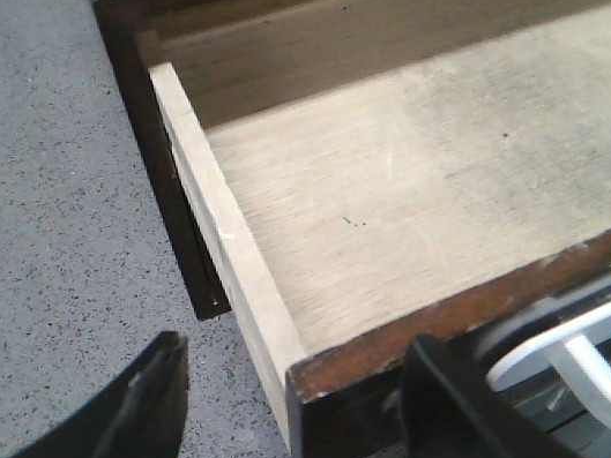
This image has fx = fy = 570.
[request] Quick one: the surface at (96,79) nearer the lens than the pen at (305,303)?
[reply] Can't see any pen
[request] Give me the depth of the white handle at (583,361). Report lengths in millimeters. Roughly is fine. Just the number.
[reply] 156
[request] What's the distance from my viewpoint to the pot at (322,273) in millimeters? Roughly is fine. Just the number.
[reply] Pot not found
